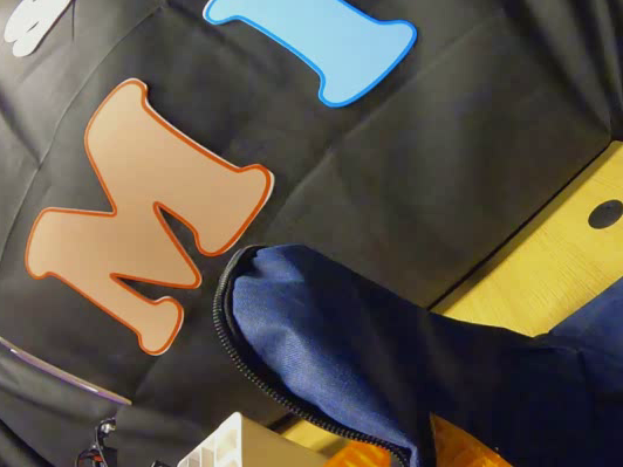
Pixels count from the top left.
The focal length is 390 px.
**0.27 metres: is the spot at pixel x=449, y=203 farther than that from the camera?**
yes

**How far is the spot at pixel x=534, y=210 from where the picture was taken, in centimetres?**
~53 centimetres

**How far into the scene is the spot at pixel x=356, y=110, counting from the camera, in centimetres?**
~48 centimetres

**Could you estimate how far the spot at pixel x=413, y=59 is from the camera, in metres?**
~0.45 metres

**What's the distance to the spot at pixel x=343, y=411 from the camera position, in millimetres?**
~104 millimetres

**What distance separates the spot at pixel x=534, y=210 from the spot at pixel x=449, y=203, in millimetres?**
~161 millimetres

